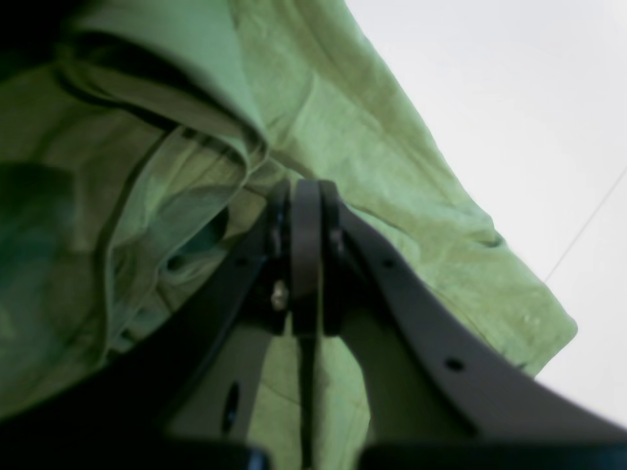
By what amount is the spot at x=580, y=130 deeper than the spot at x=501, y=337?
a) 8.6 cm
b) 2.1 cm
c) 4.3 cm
c)
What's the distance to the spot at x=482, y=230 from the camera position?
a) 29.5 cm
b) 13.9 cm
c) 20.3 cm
c)
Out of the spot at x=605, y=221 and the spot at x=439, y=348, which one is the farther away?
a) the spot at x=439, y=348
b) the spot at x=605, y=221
b)
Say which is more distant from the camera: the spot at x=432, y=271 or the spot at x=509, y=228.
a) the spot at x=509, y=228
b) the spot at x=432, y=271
a)
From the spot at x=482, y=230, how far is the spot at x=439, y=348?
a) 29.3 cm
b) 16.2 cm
b)
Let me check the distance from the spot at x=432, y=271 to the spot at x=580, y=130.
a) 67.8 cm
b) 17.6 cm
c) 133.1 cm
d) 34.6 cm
b)
